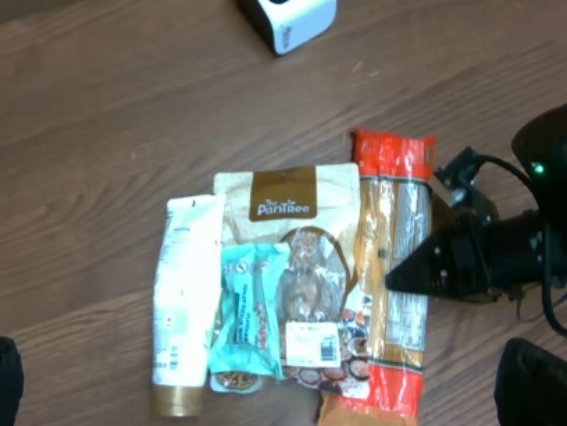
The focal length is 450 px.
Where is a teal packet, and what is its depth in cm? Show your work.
Position in the image: (245, 351)
Edges: (246, 372), (253, 244)
Size in the image = √((253 − 246)² + (372 − 244)²) = 128 px
Physical size ≈ 12.1 cm
Depth = focal length × physical size / size in the image = 450 × 12.1 / 128 = 42.5 cm
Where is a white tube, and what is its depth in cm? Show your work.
Position in the image: (186, 279)
Edges: (182, 416), (190, 197)
Size in the image = √((190 − 182)² + (416 − 197)²) = 219 px
Physical size ≈ 21.4 cm
Depth = focal length × physical size / size in the image = 450 × 21.4 / 219 = 44.0 cm
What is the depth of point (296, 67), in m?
0.552
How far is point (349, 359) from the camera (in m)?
0.422
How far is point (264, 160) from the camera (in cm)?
51.8
